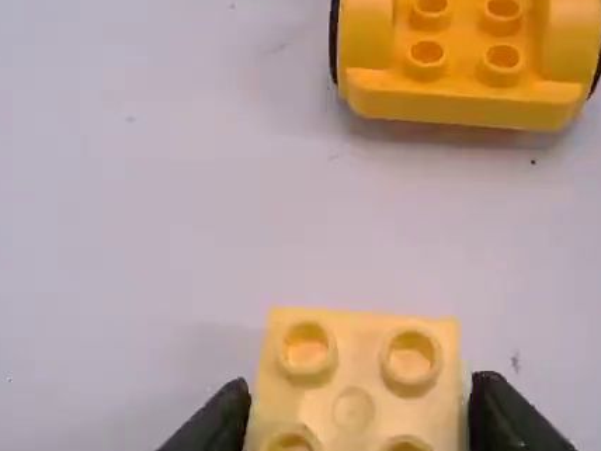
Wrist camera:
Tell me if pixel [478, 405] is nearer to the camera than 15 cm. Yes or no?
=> yes
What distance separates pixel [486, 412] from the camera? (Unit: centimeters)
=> 8.1 cm
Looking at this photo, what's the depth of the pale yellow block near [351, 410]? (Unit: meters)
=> 0.078 m
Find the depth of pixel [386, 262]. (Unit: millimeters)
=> 117 mm
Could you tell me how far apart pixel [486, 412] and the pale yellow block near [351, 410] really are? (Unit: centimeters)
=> 2.1 cm
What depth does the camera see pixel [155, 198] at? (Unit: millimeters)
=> 133 mm
